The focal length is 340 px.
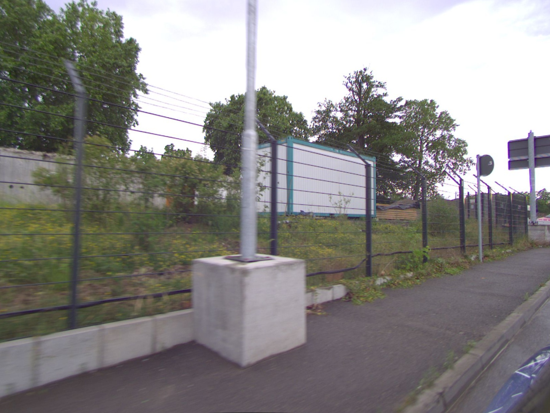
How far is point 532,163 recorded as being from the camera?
17.4m

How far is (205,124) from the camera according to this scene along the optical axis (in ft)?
12.9

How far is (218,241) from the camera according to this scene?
7.58 metres

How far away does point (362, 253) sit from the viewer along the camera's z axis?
705 centimetres

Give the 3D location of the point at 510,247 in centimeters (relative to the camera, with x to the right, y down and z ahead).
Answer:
(824, 139, 1263)

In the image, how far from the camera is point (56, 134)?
31.2 metres

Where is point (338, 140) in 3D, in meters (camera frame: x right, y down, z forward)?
(10.86, -11.00, 59.67)

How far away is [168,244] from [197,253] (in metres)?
0.54

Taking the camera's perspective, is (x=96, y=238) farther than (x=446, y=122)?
No

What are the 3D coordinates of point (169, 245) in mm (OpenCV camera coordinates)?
(-1729, 618, 5463)

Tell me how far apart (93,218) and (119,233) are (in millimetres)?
1123

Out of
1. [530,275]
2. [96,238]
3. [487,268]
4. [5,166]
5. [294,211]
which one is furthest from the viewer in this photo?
[5,166]

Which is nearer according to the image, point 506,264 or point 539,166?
point 506,264

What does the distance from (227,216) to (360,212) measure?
348 inches

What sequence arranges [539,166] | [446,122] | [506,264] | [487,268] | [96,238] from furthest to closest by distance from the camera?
1. [446,122]
2. [539,166]
3. [506,264]
4. [487,268]
5. [96,238]

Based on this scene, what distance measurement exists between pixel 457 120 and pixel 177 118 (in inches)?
2537

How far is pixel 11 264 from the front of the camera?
3.87m

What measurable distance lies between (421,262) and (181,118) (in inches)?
249

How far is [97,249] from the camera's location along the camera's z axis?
480 centimetres

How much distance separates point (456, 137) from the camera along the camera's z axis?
64324 millimetres

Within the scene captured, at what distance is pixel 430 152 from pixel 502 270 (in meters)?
62.7

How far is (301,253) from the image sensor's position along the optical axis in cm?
685

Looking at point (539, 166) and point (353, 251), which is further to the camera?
point (539, 166)
